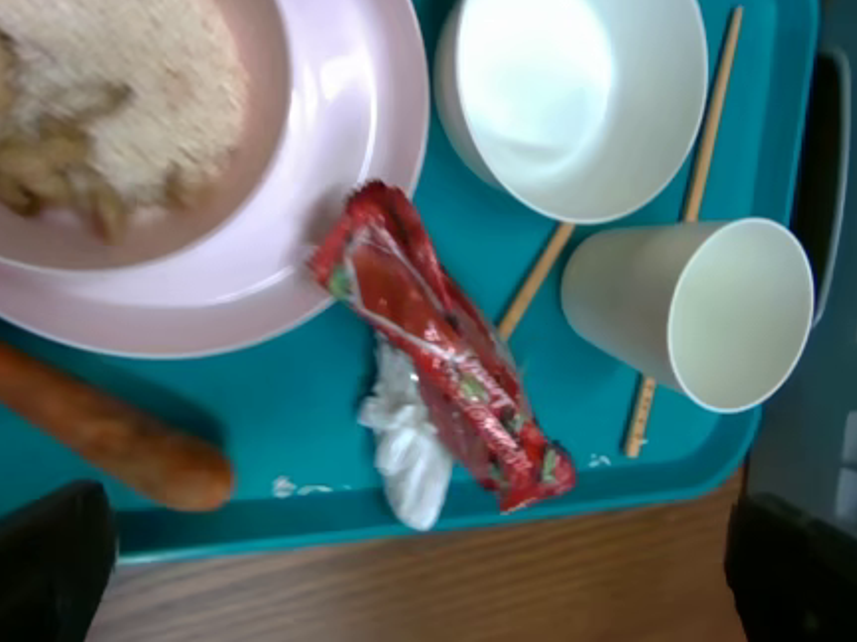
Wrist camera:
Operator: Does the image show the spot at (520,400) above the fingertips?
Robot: Yes.
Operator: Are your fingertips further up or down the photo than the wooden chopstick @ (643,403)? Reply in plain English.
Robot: In the photo, the fingertips appear further down.
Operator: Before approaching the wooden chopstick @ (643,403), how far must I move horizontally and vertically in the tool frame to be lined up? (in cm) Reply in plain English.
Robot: In the gripper's own frame, pointing the fingers straight at the wooden chopstick @ (643,403) calls for a shift of 11.6 centimetres to the right and 13.2 centimetres down.
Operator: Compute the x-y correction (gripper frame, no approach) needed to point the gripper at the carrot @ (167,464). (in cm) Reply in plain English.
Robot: To line the gripper up with the carrot @ (167,464) in its own frame, it should move 9.0 centimetres to the left and 8.4 centimetres down.
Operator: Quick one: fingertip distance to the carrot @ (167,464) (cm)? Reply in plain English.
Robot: Something like 16.2 centimetres.
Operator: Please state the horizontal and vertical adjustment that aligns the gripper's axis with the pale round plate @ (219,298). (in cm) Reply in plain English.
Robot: In the tool frame, pointing the fingers straight at the pale round plate @ (219,298) calls for a shift of 7.8 centimetres to the left and 4.1 centimetres down.
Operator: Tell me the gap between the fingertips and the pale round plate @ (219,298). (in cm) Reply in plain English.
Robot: 17.3 centimetres in a straight line.
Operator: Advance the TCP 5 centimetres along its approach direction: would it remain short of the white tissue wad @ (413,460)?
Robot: yes
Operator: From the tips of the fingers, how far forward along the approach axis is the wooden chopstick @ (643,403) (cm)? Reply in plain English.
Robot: About 20.7 centimetres, forward only.
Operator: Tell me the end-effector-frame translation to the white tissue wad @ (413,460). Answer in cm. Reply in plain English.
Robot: Using the gripper's own axes, the move from the fingertips to the white tissue wad @ (413,460) is 0.3 centimetres to the left, 10.8 centimetres down and 13.5 centimetres forward.
